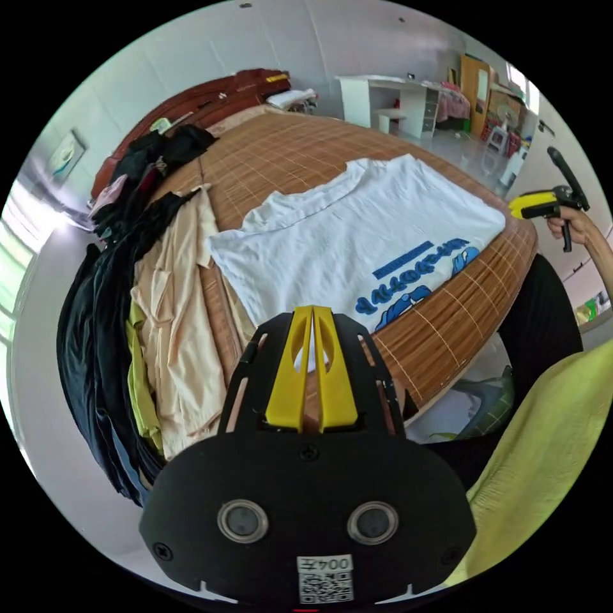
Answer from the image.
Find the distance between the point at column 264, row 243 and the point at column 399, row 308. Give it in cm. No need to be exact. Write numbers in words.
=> Twenty-nine centimetres
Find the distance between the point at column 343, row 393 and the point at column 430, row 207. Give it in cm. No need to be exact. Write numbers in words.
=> Forty-six centimetres
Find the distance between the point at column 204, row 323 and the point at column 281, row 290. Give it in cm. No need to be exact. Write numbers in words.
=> Seventeen centimetres
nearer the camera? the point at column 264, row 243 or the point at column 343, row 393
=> The point at column 343, row 393
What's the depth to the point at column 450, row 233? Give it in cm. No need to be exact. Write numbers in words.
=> Twenty-eight centimetres
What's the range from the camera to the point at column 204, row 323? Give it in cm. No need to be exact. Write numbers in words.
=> Thirty-three centimetres
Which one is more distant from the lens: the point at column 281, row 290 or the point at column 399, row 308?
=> The point at column 281, row 290
